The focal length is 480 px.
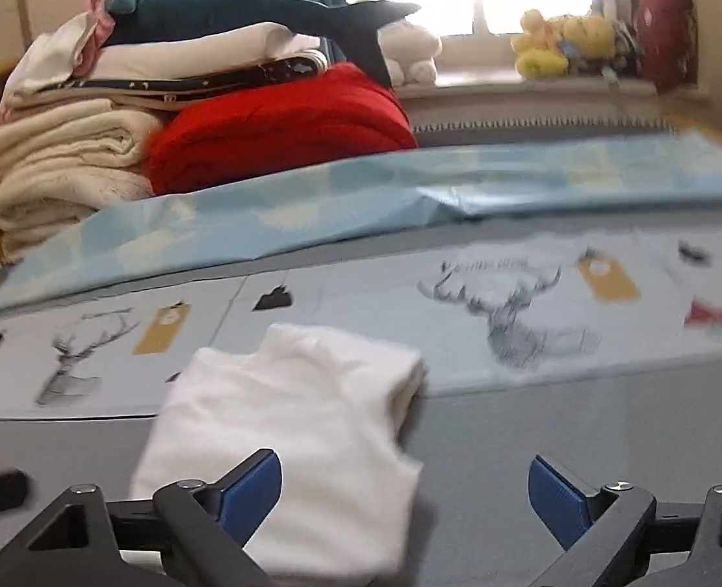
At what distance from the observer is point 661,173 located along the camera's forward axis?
854mm

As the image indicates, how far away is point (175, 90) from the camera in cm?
101.1

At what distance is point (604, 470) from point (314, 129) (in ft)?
2.66

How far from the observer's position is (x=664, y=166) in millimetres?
876

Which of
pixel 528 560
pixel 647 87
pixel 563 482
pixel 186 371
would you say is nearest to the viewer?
pixel 563 482

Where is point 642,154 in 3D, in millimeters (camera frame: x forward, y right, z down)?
(911, 606, -323)

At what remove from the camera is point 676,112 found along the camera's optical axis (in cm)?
125.2

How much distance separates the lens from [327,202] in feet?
2.94

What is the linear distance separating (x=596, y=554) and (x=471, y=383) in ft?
1.33

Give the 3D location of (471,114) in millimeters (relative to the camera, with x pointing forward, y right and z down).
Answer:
(1381, 322, -548)

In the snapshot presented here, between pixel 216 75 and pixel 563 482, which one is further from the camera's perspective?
pixel 216 75

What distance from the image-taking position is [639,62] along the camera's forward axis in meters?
1.29

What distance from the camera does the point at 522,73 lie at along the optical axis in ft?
4.35

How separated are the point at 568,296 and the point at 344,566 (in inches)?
16.74

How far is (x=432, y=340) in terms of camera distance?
532 mm

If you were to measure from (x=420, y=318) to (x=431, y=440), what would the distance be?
0.639 feet

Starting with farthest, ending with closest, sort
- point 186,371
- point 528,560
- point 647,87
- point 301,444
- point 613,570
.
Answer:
point 647,87 > point 186,371 > point 301,444 > point 528,560 > point 613,570

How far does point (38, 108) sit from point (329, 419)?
1.19 meters

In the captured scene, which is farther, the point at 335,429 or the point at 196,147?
the point at 196,147

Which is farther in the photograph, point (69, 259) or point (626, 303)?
point (69, 259)

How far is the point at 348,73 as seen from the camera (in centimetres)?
106.4

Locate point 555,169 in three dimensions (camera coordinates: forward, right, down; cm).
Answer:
(90.3, 38.5, -25.6)

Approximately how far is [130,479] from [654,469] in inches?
19.10
